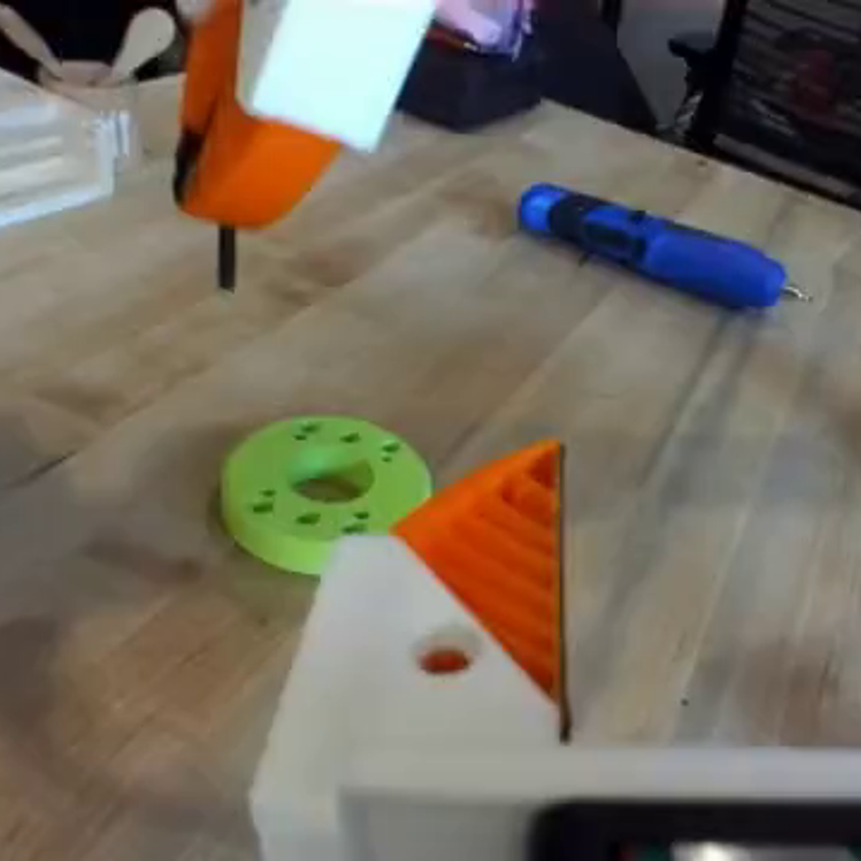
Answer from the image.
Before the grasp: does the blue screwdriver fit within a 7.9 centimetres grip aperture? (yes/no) Yes
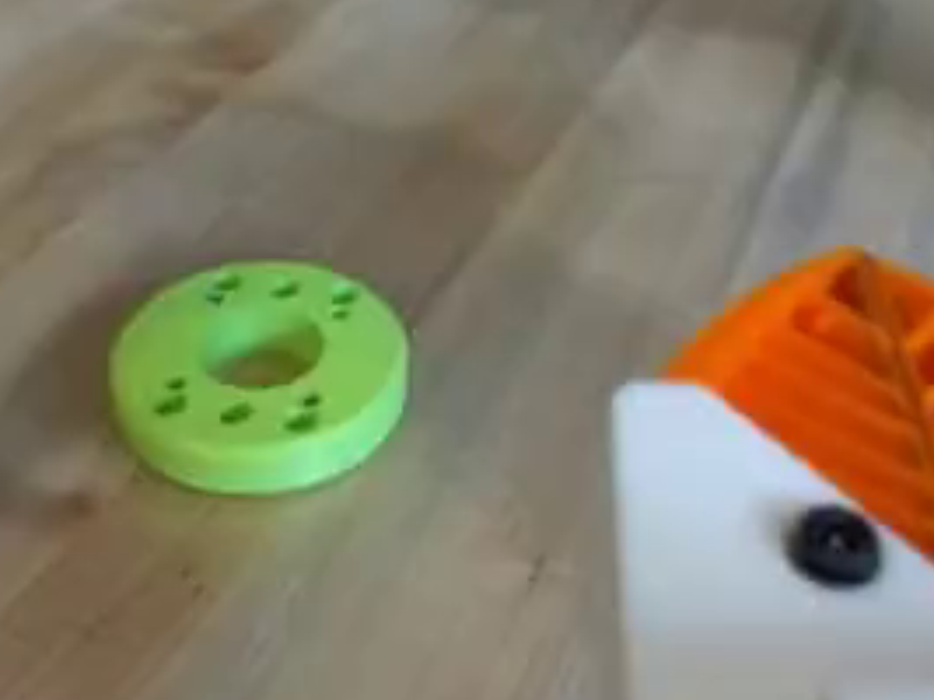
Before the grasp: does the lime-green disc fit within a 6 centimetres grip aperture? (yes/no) No
